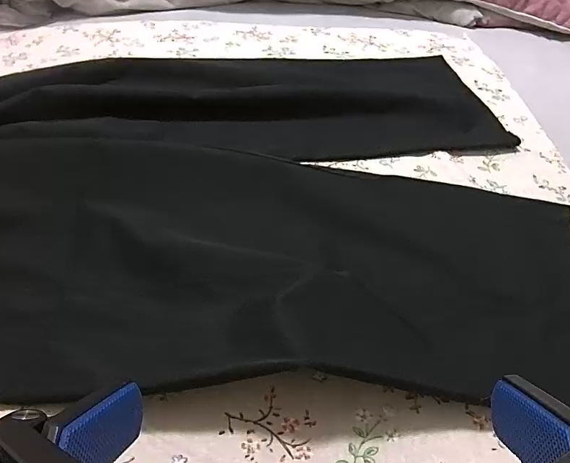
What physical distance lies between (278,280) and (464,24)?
0.648 metres

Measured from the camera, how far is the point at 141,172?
429 mm

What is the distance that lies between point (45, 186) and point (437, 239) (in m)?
0.317

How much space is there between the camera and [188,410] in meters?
0.306

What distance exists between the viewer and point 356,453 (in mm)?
288

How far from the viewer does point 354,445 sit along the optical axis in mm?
292

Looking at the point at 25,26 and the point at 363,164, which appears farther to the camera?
the point at 25,26

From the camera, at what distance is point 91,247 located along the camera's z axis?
1.209 ft

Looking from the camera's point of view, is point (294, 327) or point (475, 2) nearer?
point (294, 327)

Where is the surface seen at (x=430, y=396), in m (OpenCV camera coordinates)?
(0.083, 0.094, 0.290)

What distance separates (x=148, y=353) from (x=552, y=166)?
449 millimetres

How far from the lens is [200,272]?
1.211 ft

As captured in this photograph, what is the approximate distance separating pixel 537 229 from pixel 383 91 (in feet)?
0.762

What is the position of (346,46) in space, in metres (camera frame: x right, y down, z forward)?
(0.083, -0.257, 0.711)

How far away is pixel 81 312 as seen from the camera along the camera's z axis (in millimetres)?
337

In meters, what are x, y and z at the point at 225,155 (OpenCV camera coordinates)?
(-0.051, -0.065, 0.453)

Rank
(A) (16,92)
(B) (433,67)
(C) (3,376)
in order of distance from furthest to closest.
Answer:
(B) (433,67), (A) (16,92), (C) (3,376)

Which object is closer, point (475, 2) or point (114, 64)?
point (114, 64)

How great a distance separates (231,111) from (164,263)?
0.218m

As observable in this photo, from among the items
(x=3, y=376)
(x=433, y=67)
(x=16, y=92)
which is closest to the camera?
(x=3, y=376)

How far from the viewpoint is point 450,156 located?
51.9cm

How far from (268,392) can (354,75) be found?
1.368ft

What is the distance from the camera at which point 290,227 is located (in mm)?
416
